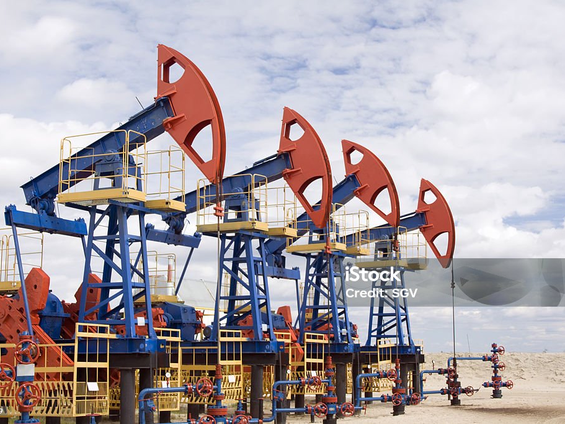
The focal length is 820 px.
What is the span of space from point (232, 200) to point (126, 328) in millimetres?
5001

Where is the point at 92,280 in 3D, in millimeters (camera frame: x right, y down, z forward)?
(-3655, 1322, 15682)

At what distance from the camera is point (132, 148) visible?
1461 centimetres

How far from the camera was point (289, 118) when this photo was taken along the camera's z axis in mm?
18081

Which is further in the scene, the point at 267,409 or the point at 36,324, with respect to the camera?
the point at 267,409

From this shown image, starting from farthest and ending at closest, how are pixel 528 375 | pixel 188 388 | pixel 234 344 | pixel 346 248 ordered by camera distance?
pixel 528 375 → pixel 346 248 → pixel 234 344 → pixel 188 388

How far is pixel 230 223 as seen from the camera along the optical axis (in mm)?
16818

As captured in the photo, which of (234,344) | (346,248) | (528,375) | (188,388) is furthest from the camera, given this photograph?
(528,375)

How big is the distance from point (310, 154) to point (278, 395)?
5.13 meters

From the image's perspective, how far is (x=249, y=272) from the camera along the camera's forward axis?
16.7m

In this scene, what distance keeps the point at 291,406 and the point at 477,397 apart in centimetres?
712

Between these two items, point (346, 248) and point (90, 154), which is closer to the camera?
point (90, 154)

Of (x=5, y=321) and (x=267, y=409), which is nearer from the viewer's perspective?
(x=5, y=321)

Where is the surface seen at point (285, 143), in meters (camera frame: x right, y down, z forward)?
(0.07, -1.52, 18.03)

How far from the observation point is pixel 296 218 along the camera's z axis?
19.8m

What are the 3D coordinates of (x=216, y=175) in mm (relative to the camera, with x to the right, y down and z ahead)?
(-1078, -584, 13287)

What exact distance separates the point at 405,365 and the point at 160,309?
30.6 feet

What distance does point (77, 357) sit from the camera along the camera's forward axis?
42.2 feet

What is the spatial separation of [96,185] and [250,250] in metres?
4.32

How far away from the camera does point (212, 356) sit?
54.2ft

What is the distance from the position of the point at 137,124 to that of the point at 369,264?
11.1m

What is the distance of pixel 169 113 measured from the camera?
14145 millimetres

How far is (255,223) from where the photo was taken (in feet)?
54.9
